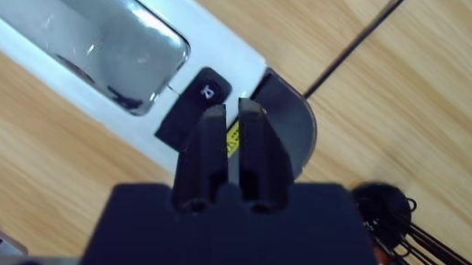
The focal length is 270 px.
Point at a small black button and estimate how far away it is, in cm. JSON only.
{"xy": [209, 89], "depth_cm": 14.4}
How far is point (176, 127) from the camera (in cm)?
14.8
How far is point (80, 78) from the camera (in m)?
0.145
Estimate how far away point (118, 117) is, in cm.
15.1
